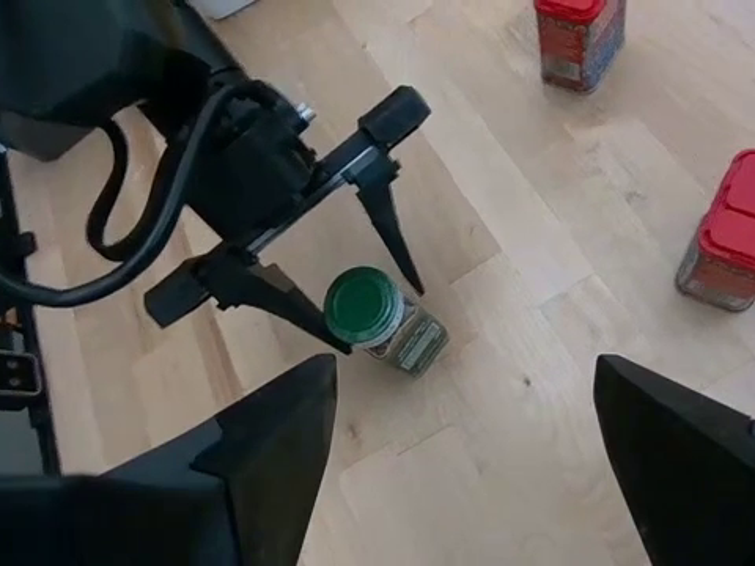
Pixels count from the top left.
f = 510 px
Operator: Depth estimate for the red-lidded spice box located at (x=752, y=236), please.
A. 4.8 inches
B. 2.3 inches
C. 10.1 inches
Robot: C.
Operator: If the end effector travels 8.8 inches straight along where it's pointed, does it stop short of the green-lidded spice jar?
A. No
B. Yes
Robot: A.
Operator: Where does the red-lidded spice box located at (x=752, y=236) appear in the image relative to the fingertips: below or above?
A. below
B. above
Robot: B.
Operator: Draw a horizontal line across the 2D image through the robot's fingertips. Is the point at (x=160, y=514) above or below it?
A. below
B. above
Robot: A.
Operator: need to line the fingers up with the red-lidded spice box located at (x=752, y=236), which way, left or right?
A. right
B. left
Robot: A.
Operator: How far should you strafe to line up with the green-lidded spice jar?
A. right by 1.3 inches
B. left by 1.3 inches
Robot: B.
